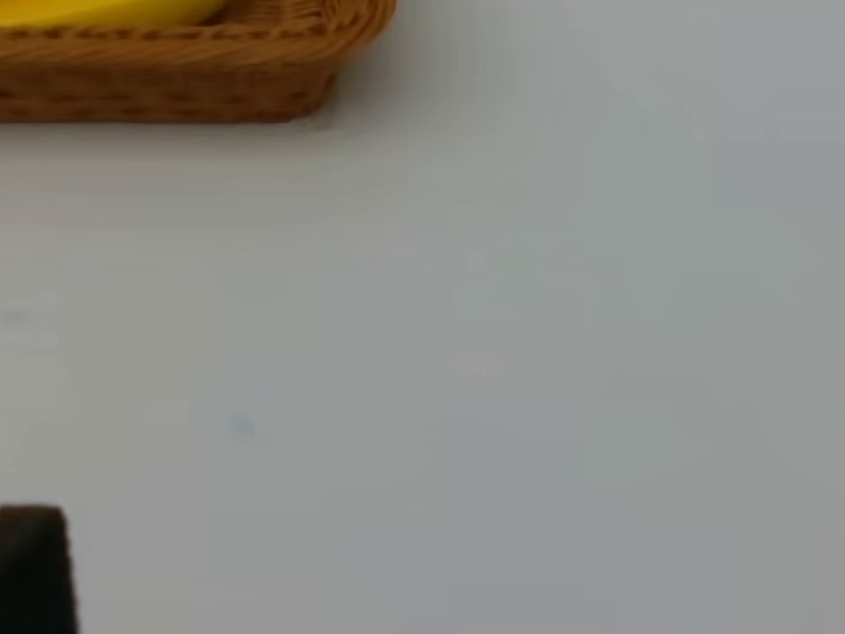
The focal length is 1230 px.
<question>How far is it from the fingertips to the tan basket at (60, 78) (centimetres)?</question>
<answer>about 43.3 cm</answer>
